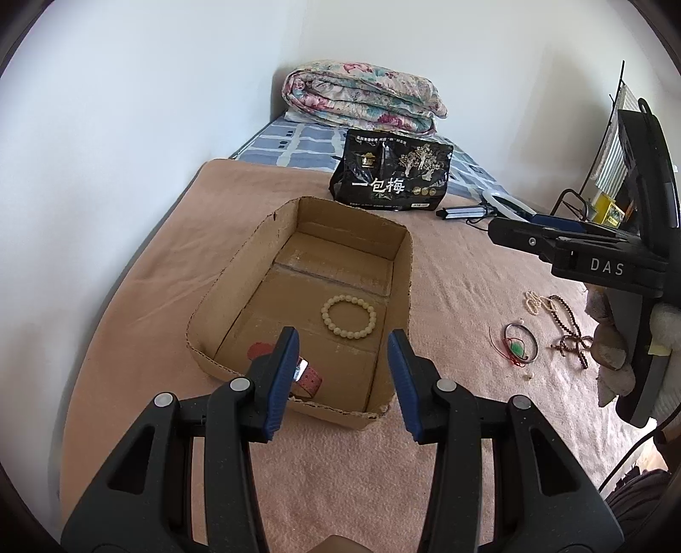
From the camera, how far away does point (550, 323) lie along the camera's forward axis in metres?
0.347

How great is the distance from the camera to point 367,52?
114.2 centimetres

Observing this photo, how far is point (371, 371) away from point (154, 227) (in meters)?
0.402

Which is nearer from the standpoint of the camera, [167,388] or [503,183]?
[167,388]

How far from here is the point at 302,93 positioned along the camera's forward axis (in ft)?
3.049

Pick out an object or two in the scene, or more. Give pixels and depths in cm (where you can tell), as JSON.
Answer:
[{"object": "folded floral quilt", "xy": [362, 96], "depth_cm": 96.9}, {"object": "green pendant", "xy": [519, 347], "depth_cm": 30.1}, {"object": "pearl strand", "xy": [534, 300]}, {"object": "open cardboard box", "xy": [407, 272], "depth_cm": 29.4}, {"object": "cream bead bracelet", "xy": [349, 317]}, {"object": "red strap watch", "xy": [307, 377], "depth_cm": 18.7}]

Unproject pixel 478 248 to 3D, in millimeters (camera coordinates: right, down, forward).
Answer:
(274, -39, 475)

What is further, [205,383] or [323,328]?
[323,328]

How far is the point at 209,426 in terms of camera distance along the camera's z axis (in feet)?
0.182

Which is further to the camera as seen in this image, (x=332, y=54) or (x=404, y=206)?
(x=332, y=54)

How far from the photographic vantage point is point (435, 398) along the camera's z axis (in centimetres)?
7.1

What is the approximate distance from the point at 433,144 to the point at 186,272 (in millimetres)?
474

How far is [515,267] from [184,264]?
583 millimetres

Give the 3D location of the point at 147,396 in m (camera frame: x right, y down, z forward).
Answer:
(-0.188, 0.124, 0.179)

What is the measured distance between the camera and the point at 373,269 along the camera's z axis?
0.359 metres

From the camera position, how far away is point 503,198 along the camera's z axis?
74.4 cm

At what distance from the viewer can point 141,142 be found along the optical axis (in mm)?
269

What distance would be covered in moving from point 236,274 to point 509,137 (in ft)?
6.670
